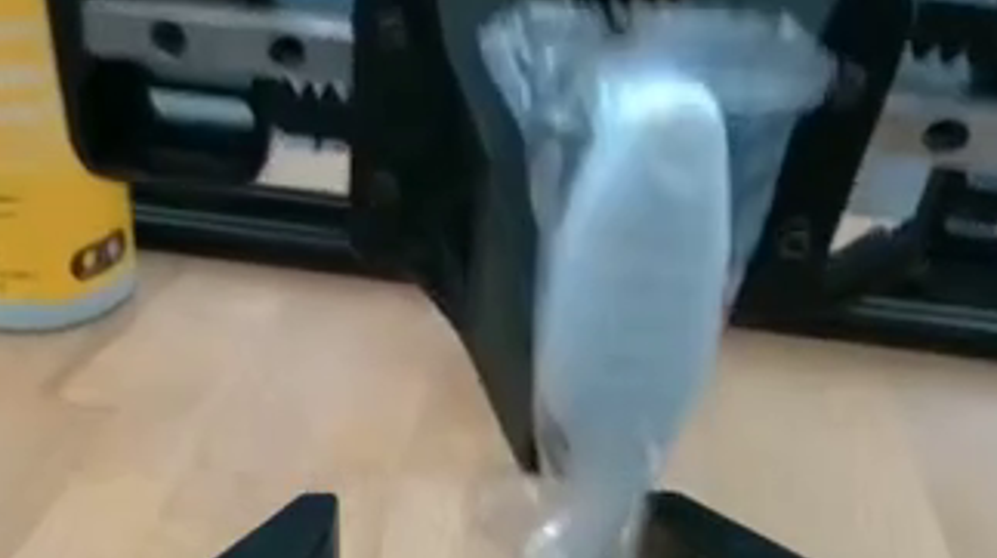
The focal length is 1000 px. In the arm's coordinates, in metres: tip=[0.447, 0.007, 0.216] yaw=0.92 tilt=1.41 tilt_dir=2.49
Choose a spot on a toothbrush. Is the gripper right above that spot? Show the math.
Toothbrush: pixel (609, 315)
Going straight down, the gripper lands at: (483, 526)
Error right in the image ≈ 0.009 m
Error up in the image ≈ -0.005 m, ignoring height (the point only appears above the landing spot because of the viewpoint)
Image right, in the arm's axes = (cos(yaw), sin(yaw)) = (cos(0.92), sin(0.92)) = (0.606, 0.796)
Image up, in the arm's axes = (-sin(yaw), cos(yaw)) = (-0.796, 0.606)
Move = error right × image right + error up × image up = 0.009 × (0.606, 0.796) + (-0.005) × (-0.796, 0.606) = (0.009, 0.004) m
Target = tip + move = (0.447, 0.007) + (0.009, 0.004) = (0.456, 0.011) m
Length of the move = √(0.009² + 0.004²) = 0.010 m
Lined up (within 0.02 m)? 0.010 < 0.02, so yes
